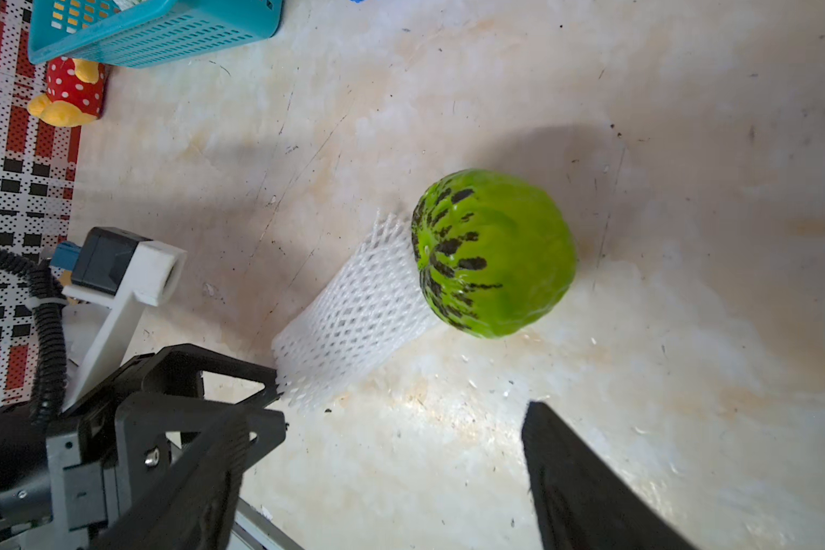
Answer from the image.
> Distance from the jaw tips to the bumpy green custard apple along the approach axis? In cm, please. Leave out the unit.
6.6
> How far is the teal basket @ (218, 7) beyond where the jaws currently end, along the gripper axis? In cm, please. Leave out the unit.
25.4
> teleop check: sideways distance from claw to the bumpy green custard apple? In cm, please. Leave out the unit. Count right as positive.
4.4
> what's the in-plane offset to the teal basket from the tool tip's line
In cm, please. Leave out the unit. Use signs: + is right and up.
[-12.5, 10.4]
